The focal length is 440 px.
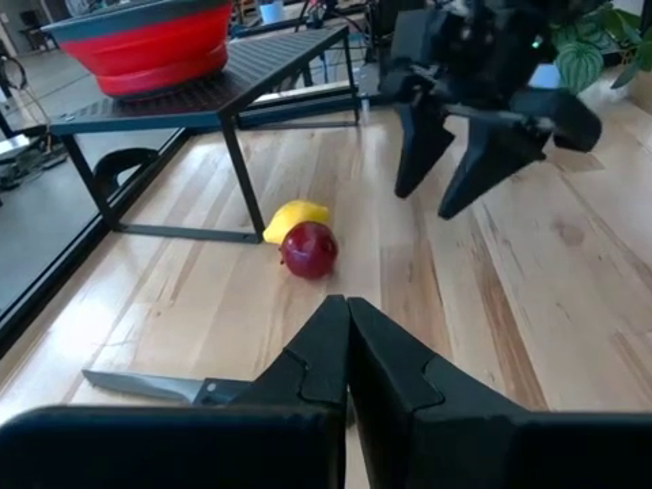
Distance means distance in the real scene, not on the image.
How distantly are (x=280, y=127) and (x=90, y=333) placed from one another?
1.603 feet

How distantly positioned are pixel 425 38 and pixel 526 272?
0.603 ft

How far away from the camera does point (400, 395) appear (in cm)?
6.3

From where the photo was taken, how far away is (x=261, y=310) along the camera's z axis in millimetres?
354

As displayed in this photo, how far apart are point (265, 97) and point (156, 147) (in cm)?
23.3

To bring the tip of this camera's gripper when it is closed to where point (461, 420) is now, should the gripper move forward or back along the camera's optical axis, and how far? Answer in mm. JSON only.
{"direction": "back", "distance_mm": 63}

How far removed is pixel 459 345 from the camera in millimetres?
289

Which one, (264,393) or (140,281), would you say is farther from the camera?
(140,281)

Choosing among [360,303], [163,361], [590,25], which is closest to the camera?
[360,303]

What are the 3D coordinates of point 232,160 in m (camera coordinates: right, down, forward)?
(-0.083, -0.074, 0.390)

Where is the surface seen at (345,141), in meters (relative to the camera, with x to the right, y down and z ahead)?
(0.028, -0.148, 0.638)

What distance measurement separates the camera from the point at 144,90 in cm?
42.4

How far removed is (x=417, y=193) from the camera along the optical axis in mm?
469

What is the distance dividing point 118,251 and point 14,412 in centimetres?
20.9

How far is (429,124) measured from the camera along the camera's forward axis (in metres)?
0.376

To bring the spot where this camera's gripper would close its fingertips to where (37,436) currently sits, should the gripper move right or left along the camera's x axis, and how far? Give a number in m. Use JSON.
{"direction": "left", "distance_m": 0.028}

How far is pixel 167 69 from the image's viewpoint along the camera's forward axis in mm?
418

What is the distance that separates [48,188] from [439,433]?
3.912 m

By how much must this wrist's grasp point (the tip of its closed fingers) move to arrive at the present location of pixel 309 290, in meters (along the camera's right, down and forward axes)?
(-0.020, 0.018, 0.256)

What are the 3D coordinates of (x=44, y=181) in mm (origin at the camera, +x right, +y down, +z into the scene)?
(-2259, -506, 3409)

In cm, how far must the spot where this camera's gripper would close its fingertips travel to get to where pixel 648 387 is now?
22.2

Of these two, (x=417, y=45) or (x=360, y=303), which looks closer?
(x=360, y=303)

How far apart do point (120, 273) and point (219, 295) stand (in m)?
0.132

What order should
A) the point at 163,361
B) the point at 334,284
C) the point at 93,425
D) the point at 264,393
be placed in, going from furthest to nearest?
1. the point at 334,284
2. the point at 163,361
3. the point at 264,393
4. the point at 93,425

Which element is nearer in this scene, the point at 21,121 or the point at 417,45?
the point at 417,45

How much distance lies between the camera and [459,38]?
29.6 centimetres

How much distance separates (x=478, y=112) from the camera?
31.4 centimetres
